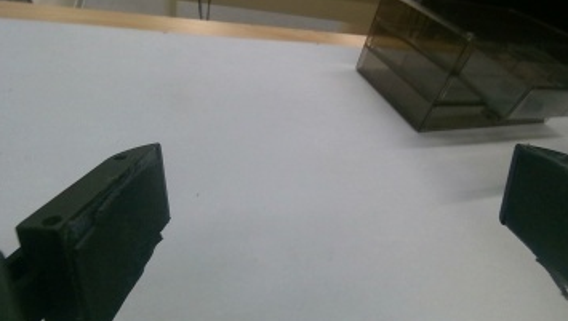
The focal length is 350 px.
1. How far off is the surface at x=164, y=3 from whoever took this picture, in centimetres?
214.7 cm
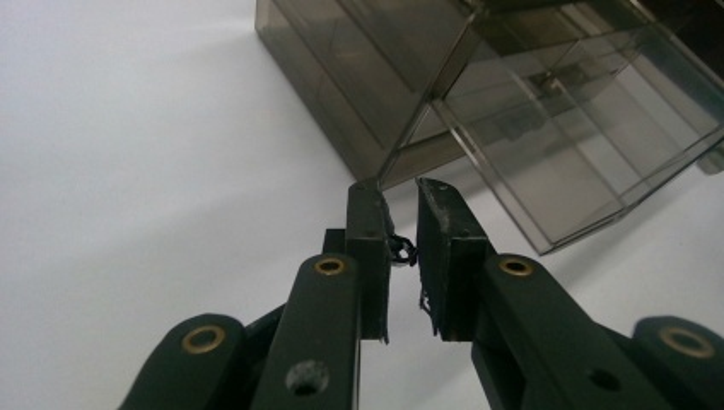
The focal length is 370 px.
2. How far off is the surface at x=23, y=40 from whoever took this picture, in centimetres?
18.4 cm
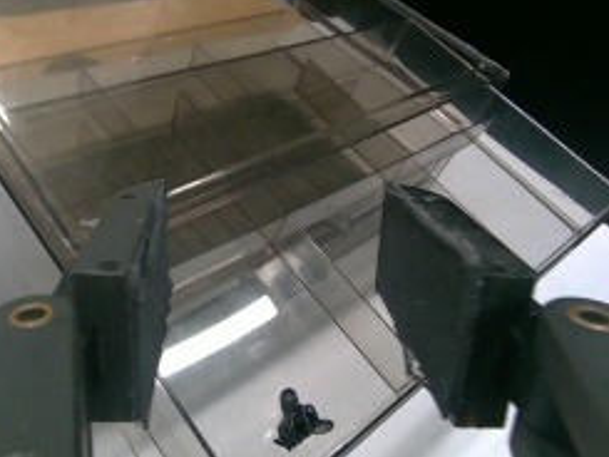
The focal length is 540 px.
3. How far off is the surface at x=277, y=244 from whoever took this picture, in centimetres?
19.6 cm
